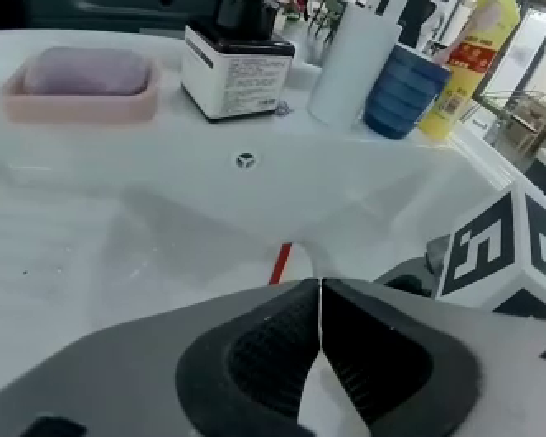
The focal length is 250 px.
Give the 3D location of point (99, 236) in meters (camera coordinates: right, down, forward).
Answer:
(-0.129, 0.018, 0.177)

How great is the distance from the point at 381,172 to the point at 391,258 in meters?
0.128

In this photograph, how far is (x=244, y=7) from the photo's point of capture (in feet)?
0.429

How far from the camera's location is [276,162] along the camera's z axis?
0.225 metres

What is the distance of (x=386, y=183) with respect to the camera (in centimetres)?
28.1

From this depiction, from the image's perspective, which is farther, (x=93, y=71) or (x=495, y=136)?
(x=495, y=136)

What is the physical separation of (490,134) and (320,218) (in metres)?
3.207

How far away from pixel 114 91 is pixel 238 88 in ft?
0.287

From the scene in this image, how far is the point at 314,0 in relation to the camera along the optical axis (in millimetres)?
3473

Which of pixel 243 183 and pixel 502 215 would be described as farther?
pixel 243 183

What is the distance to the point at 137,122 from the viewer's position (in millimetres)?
168

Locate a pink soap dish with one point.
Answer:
[83,111]

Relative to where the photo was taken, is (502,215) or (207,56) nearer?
(502,215)

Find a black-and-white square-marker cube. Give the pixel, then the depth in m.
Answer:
(523, 251), 0.076 m

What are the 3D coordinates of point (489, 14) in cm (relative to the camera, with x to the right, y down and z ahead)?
(23.8, -21.8, 15.0)

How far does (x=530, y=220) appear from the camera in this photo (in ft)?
0.278

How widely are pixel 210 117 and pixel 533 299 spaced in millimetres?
218

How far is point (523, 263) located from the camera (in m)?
0.073

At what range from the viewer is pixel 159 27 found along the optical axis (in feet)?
1.254
